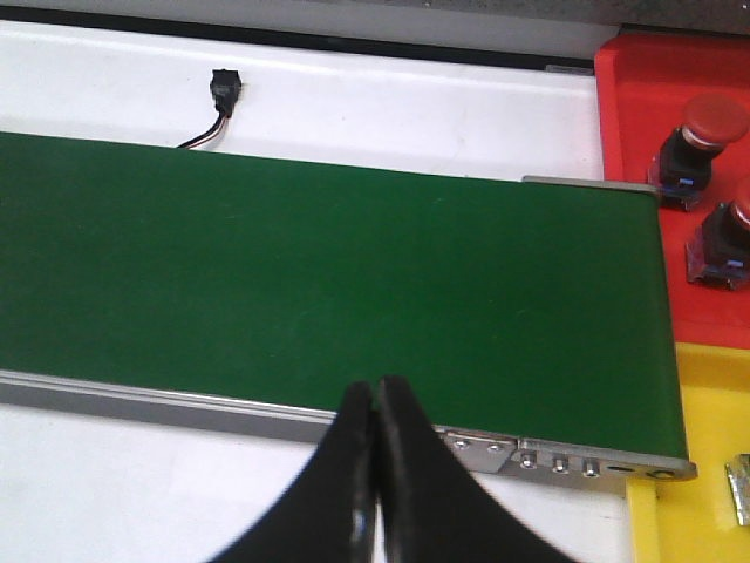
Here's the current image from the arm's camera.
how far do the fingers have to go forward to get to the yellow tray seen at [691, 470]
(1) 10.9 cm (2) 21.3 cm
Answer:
1
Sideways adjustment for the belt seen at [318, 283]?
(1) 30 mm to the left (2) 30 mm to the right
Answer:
1
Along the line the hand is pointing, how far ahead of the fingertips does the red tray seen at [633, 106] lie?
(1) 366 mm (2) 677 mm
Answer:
1
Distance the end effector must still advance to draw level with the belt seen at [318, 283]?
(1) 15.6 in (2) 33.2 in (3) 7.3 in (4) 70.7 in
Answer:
3
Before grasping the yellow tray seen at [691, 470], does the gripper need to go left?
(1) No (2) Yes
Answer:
1
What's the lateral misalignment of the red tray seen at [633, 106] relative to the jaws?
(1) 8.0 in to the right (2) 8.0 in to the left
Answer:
1
